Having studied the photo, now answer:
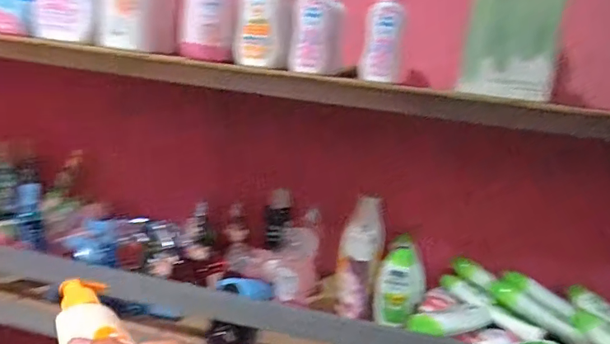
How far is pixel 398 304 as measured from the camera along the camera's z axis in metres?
0.740

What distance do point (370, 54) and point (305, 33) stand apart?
0.304 ft

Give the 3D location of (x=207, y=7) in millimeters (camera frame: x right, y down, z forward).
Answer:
(-133, -225, 660)

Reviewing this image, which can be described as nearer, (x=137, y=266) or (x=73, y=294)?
(x=73, y=294)

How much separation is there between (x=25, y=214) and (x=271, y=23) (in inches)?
18.57

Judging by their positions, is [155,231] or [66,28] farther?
[155,231]

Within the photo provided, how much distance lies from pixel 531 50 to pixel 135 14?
0.533 metres

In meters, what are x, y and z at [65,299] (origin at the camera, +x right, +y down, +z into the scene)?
(-0.216, 0.115, 0.433)

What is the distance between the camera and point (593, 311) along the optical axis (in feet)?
2.489

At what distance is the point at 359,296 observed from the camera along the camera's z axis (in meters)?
0.716

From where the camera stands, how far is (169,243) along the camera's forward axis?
73.4 cm

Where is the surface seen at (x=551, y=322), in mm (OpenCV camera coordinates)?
(369, 225, 730)

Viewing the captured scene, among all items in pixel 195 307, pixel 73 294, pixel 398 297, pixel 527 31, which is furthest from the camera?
pixel 398 297

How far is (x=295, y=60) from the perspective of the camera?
0.658 m

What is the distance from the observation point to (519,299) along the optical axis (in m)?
0.742

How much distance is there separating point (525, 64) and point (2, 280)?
773mm

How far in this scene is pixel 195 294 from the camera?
2.180ft

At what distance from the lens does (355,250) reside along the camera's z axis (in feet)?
2.541

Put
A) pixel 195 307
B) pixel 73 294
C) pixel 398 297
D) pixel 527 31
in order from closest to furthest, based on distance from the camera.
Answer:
pixel 73 294, pixel 527 31, pixel 195 307, pixel 398 297

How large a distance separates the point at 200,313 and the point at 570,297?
590 millimetres

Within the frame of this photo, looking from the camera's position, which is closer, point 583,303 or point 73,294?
point 73,294

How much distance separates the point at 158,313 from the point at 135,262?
0.089 m

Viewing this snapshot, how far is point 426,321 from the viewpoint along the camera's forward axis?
653 mm
